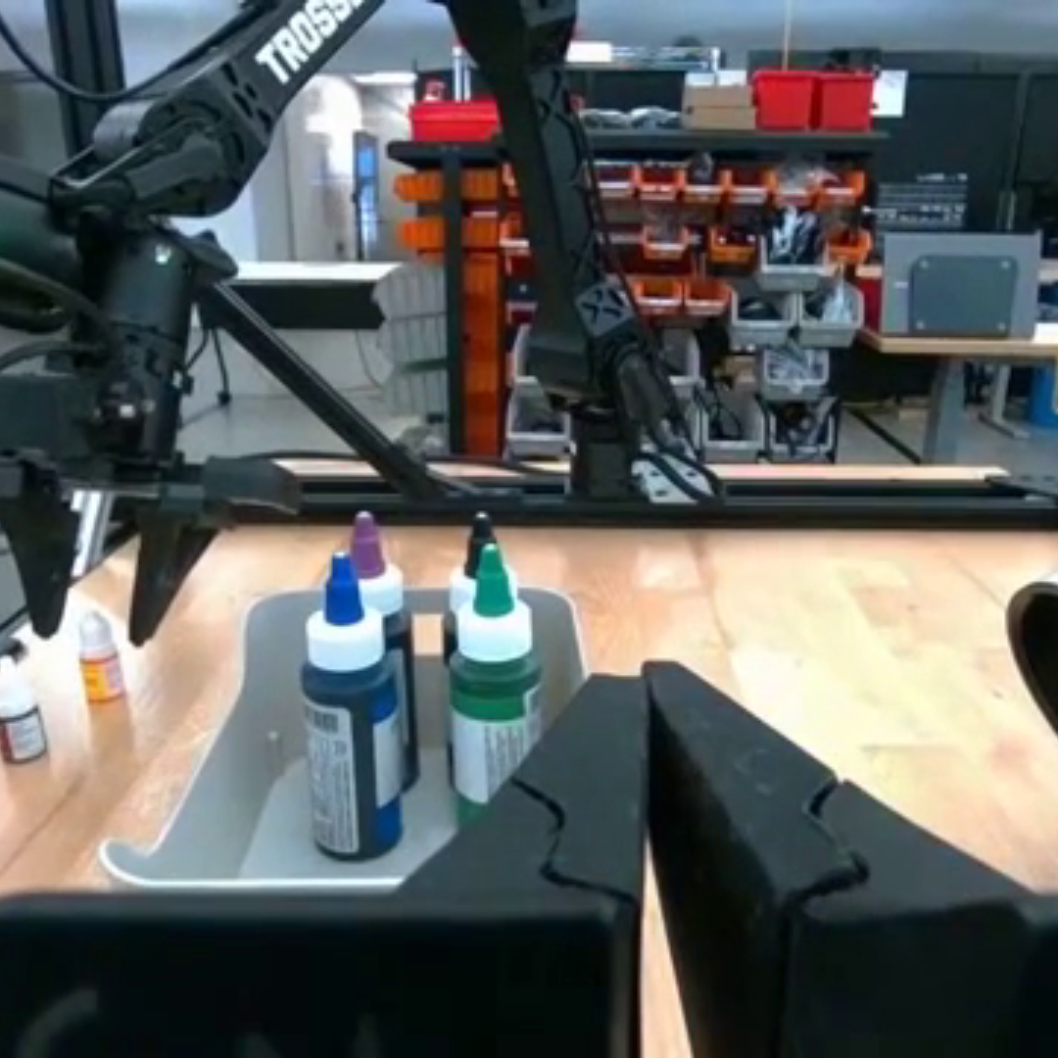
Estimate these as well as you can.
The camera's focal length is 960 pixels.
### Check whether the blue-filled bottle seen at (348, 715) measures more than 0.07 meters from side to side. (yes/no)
No

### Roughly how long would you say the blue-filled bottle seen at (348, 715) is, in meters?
That's around 0.115 meters.

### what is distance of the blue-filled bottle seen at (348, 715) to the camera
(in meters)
That's 0.342 meters.

